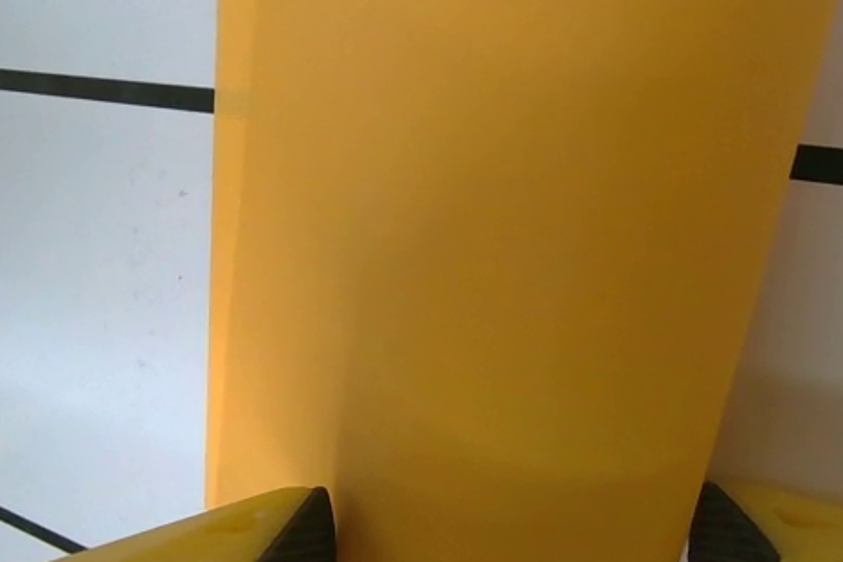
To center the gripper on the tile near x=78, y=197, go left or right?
For the tile near x=78, y=197, it's left.

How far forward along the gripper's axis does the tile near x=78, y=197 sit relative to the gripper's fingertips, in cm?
Around 5.5 cm forward.

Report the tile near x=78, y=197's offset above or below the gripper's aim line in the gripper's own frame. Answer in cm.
You'd move 2.4 cm up.

